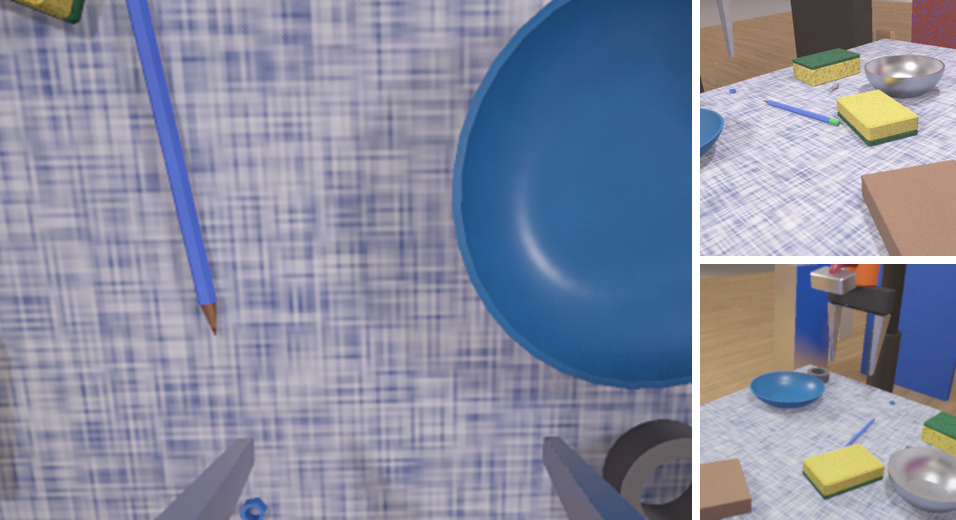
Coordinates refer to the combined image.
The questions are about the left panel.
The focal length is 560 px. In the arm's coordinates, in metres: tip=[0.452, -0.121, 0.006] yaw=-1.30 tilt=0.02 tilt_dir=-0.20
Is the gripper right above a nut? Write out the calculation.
Nut: pixel (249, 515)
Going straight down, the gripper lands at: (396, 369)
Offset right in the image ≈ -0.064 m
Offset up in the image ≈ -0.065 m
Image right, in the arm's axes = (cos(yaw), sin(yaw)) = (cos(-1.30), sin(-1.30)) = (0.267, -0.964)
Image up, in the arm's axes = (-sin(yaw), cos(yaw)) = (0.964, 0.267)
Move = offset right * image right + offset up * image up = -0.064 * (0.267, -0.964) + (-0.065) * (0.964, 0.267) = (-0.080, 0.044) m
Goal = tip + move = (0.452, -0.121) + (-0.080, 0.044) = (0.372, -0.077) m
Length of the move = sqrt((-0.080)^2 + 0.044^2) = 0.091 m
Lined up (within 0.02 m)? 0.091 >= 0.02, so no
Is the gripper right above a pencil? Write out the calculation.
Pencil: pixel (170, 147)
Going straight down, the gripper lands at: (396, 369)
Offset right in the image ≈ -0.082 m
Offset up in the image ≈ 0.088 m
Image right, in the arm's axes = (cos(yaw), sin(yaw)) = (cos(-1.30), sin(-1.30)) = (0.267, -0.964)
Image up, in the arm's axes = (-sin(yaw), cos(yaw)) = (0.964, 0.267)
Move = offset right * image right + offset up * image up = -0.082 * (0.267, -0.964) + 0.088 * (0.964, 0.267) = (0.063, 0.103) m
Goal = tip + move = (0.452, -0.121) + (0.063, 0.103) = (0.515, -0.018) m
Length of the move = sqrt(0.063^2 + 0.103^2) = 0.121 m
Lined up (within 0.02 m)? 0.121 >= 0.02, so no
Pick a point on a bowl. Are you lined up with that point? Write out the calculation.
Bowl: pixel (656, 178)
Going straight down, the gripper lands at: (396, 369)
Offset right in the image ≈ 0.099 m
Offset up in the image ≈ 0.076 m
Image right, in the arm's axes = (cos(yaw), sin(yaw)) = (cos(-1.30), sin(-1.30)) = (0.267, -0.964)
Image up, in the arm's axes = (-sin(yaw), cos(yaw)) = (0.964, 0.267)
Move = offset right * image right + offset up * image up = 0.099 * (0.267, -0.964) + 0.076 * (0.964, 0.267) = (0.100, -0.075) m
Goal = tip + move = (0.452, -0.121) + (0.100, -0.075) = (0.552, -0.196) m
Length of the move = sqrt(0.100^2 + (-0.075)^2) = 0.125 m
Lined up (within 0.02 m)? 0.125 >= 0.02, so no
